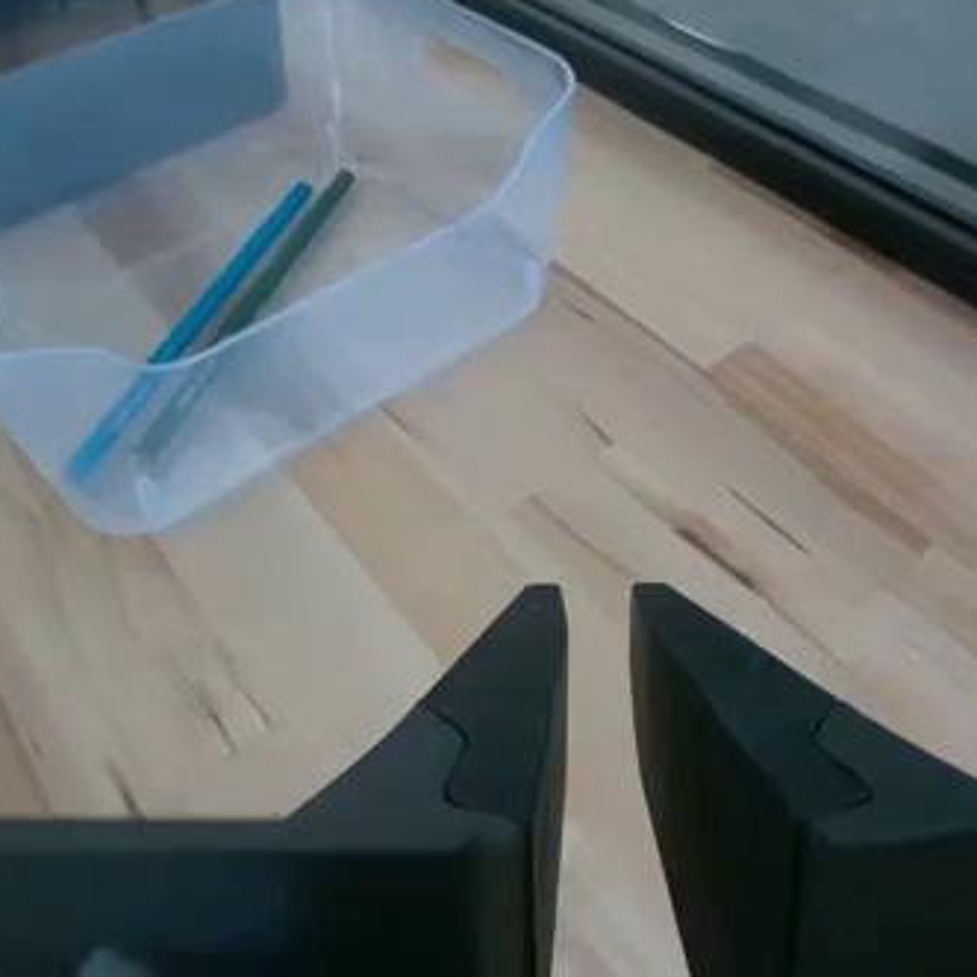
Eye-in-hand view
Q1. How far is the blue pencil at (x=195, y=319) from the end of the gripper fingers?
A. 20.3 in
B. 14.5 in
C. 10.3 in
A1. C

Q2. Is my end effector aligned on the green pencil at (x=169, y=419) inside 1.9 in?
A. Yes
B. No
A2. B

Q3. How much reach is still needed along the approach axis to get level with the green pencil at (x=169, y=419)?
A. 3.9 in
B. 2.6 in
C. 1.8 in
D. 5.9 in
A3. D

